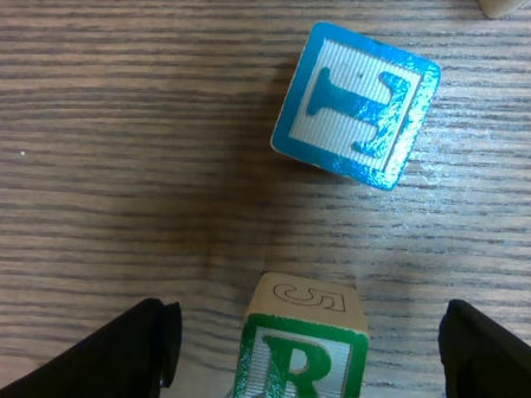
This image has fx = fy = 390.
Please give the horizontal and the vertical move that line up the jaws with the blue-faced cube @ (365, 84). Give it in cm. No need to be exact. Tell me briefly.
Move the gripper 2 cm to the right and 5 cm up.
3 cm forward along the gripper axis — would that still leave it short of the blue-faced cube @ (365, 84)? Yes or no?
No
